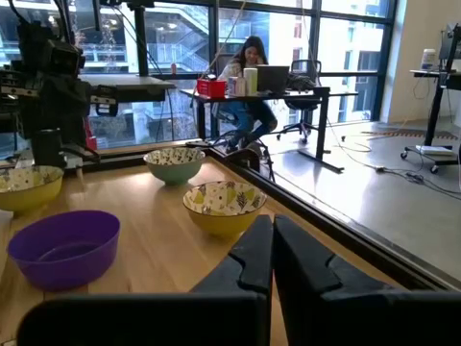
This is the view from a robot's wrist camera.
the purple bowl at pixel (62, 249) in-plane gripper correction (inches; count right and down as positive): (-9.8, 7.0)
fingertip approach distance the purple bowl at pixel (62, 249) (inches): 9.9
